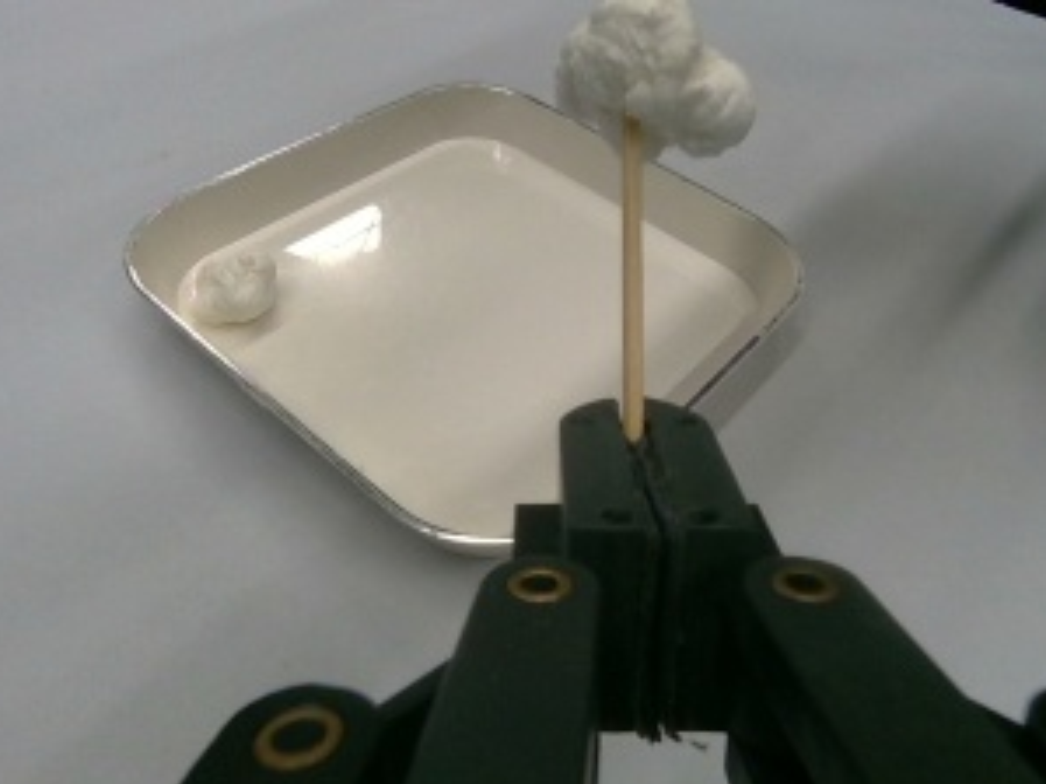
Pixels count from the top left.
Query: Should a rope on the white cotton wad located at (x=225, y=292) be pulled rightwards to centre it in the frame?
Options: yes | no
Result: yes
Query: Which side of the white cotton wad would you tap to send it toward the middle of the picture, left or right?
Options: right | left
Result: left
